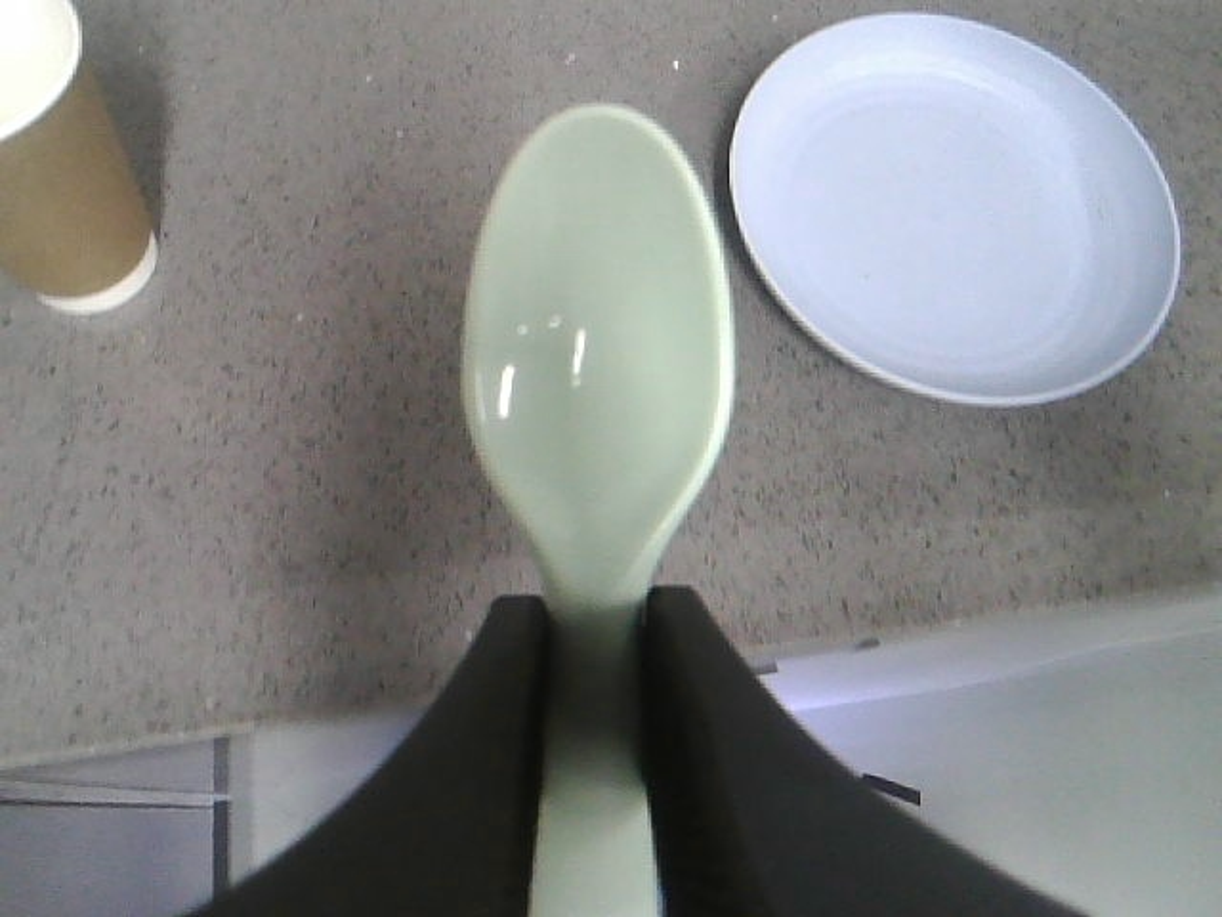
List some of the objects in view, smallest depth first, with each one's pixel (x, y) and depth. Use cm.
1. brown paper cup: [75, 222], 36.5 cm
2. white plate: [955, 211], 47.5 cm

